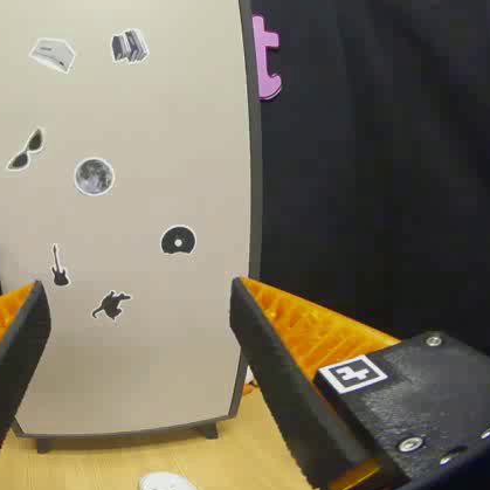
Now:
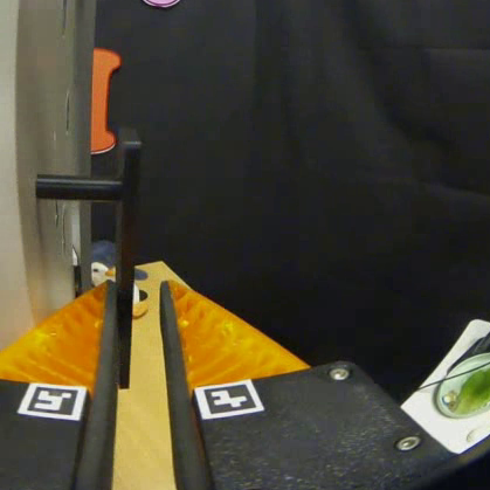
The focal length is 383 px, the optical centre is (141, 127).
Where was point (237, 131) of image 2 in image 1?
[346, 206]
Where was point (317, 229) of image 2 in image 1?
[424, 289]
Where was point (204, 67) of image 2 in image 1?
[312, 150]
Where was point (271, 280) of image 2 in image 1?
hidden
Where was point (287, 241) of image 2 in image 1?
[396, 303]
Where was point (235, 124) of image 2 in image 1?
[344, 200]
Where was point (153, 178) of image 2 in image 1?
[274, 260]
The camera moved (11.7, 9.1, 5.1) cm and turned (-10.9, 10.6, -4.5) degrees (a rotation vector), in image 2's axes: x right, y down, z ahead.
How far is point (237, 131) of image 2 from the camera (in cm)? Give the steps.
Match in image 1: (346, 206)
Lens distortion: too large to triangulate
Depth by eye ≈ 107.7 cm
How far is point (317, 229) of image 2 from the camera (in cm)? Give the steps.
Match in image 1: (424, 289)
Lens distortion: too large to triangulate
Depth by eye ≈ 91.1 cm
